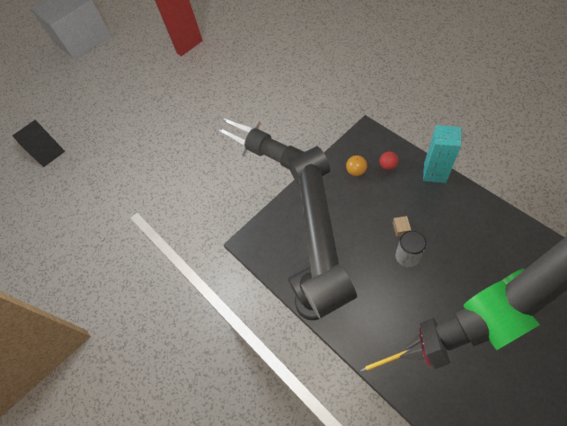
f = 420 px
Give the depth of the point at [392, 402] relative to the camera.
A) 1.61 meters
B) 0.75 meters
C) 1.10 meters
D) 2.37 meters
C
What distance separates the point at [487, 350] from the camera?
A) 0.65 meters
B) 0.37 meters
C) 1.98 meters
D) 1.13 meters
D
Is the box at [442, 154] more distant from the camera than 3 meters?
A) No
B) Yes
A
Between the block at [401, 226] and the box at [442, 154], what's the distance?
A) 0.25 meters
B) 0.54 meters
A
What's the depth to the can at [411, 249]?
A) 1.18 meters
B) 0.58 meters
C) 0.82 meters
A
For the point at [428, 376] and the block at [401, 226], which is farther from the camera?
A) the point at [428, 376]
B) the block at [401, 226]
B
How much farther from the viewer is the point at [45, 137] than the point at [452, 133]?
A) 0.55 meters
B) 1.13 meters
B
